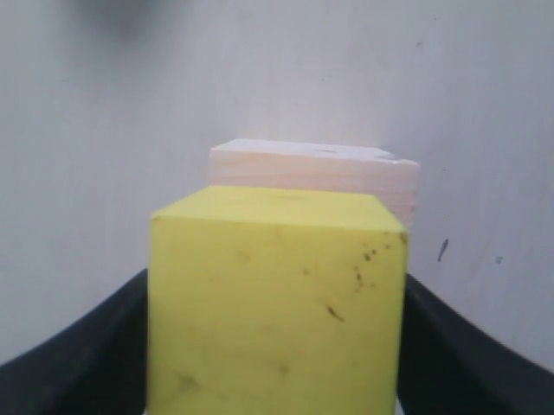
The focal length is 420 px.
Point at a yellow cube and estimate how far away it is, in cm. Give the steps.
Pixel: (275, 284)
Edge pixels: (149, 300), (401, 301)
Span in pixels = √((401 - 149)² + (301 - 300)²) = 252 px
Physical span ≈ 5.7 cm
Distance = focal length × physical span / span in pixels = 420 × 5.7 / 252 = 9.5 cm
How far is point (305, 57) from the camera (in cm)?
23.1
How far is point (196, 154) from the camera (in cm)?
24.1
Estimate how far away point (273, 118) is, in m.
0.236
